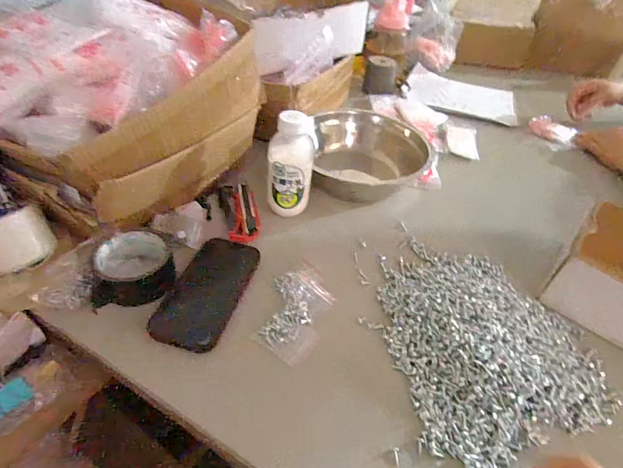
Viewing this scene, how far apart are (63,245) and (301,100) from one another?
460mm

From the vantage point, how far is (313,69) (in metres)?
0.714

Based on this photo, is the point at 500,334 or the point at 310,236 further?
the point at 310,236

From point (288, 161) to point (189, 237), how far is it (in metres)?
0.175

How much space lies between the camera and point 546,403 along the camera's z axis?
376 mm

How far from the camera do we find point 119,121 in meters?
0.403

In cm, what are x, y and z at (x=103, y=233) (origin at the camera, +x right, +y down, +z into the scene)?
(-25.9, -0.1, 45.8)

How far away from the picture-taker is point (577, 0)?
3.983 ft

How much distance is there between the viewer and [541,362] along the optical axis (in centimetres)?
38.8

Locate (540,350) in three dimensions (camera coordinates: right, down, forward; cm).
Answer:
(25.0, 12.7, 40.1)

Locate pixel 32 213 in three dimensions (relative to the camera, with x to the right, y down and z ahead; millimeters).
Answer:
(-320, -23, 422)

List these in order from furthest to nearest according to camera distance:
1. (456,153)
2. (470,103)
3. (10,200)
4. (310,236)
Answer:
(470,103) → (456,153) → (310,236) → (10,200)

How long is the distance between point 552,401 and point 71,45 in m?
0.671

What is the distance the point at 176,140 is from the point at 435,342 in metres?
0.406

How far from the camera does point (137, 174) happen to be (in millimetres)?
461

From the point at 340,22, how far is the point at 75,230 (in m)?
0.608

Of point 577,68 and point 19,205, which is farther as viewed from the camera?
point 577,68

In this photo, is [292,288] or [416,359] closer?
[416,359]

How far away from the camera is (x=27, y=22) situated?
18.65 inches

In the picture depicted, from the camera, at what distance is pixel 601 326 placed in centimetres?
46.4

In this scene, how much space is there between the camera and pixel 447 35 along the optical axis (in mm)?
1076

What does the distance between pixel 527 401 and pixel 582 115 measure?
841 mm

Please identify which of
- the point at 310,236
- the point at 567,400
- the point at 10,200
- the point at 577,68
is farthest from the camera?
the point at 577,68
